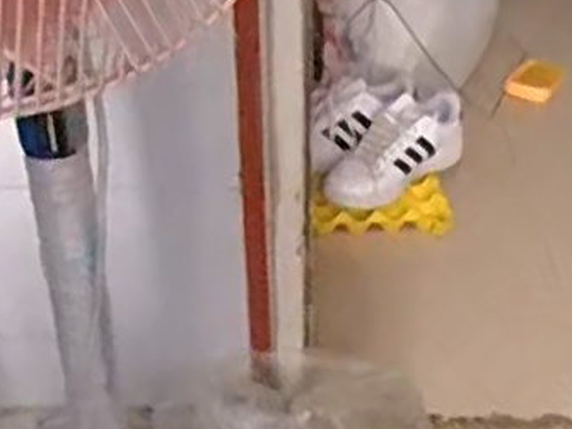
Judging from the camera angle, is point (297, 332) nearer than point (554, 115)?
Yes

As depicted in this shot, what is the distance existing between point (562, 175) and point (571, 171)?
1.16 inches

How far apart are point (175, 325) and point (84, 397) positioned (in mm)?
399

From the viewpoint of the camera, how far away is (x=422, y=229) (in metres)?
1.411

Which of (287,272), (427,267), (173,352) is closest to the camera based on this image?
(287,272)

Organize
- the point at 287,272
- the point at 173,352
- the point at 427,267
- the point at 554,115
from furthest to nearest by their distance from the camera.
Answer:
the point at 554,115 > the point at 427,267 > the point at 173,352 > the point at 287,272

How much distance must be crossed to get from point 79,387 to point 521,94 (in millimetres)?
1343

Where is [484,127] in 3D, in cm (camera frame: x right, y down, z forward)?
(35.6, -15.6, 173.7)

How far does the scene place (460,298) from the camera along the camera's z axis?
1.396 metres

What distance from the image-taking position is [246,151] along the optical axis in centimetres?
92.7

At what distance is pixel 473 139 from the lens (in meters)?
1.672

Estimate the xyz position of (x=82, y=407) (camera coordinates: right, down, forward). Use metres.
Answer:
(-0.152, 0.145, 0.717)

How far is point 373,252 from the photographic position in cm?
139.1

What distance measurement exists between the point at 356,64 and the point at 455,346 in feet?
1.889

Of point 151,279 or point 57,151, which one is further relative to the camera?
point 151,279

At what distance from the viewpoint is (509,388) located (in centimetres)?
135.4

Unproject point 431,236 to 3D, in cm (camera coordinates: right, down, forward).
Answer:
(21.4, 3.3, 141.9)

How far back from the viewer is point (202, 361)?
3.723 feet

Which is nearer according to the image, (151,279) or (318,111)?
(151,279)

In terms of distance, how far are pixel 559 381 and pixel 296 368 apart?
0.472m

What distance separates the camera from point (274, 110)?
91.0 centimetres

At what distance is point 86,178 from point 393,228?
0.825m

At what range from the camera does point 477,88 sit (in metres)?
1.858
